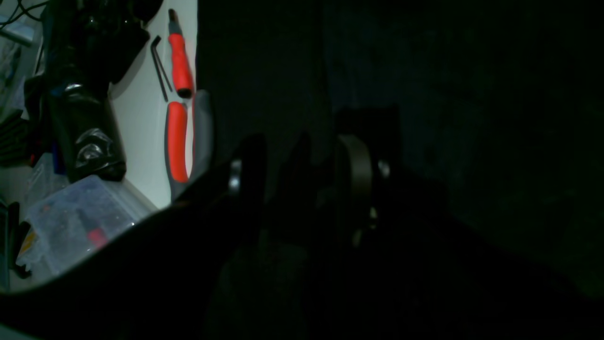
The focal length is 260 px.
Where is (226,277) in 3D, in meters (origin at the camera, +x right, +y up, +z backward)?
(-0.066, -0.086, -0.209)

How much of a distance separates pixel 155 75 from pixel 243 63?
0.499 ft

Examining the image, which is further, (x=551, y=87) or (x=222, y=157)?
(x=222, y=157)

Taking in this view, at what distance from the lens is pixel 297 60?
199 millimetres

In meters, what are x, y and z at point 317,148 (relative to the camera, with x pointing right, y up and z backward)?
(0.008, 0.017, -0.183)

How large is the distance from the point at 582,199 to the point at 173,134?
297mm

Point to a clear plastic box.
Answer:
(80,222)

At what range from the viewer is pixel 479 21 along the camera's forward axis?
0.452 ft

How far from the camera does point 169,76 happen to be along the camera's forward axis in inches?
11.61

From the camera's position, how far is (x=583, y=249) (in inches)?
4.22

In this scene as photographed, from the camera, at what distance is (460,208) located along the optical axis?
13.3 centimetres

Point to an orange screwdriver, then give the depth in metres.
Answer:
(181, 65), 0.266 metres

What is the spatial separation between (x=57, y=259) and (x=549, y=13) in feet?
1.66

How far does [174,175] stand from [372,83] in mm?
201

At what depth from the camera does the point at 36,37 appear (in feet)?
1.89

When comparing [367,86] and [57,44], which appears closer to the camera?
[367,86]

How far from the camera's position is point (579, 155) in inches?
4.38

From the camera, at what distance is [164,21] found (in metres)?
0.31

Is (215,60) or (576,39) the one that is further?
(215,60)
